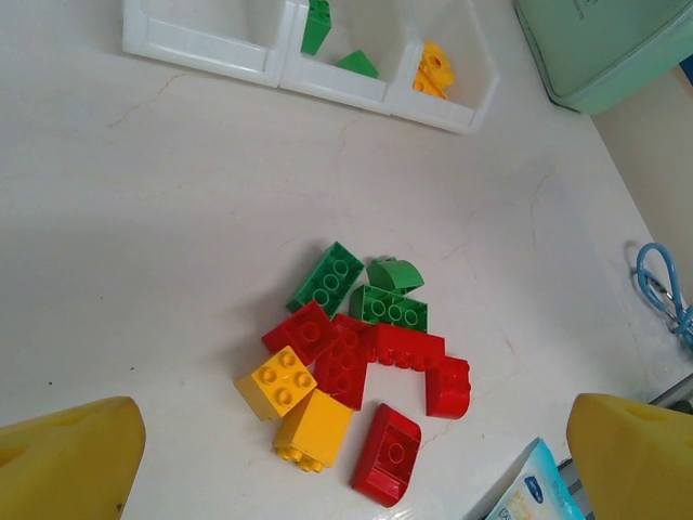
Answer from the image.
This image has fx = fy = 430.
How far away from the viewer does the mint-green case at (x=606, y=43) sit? 60.5 cm
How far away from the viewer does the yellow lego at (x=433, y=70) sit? 47.7 cm
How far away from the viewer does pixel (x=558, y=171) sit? 60.1 cm
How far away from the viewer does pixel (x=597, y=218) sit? 60.9 cm
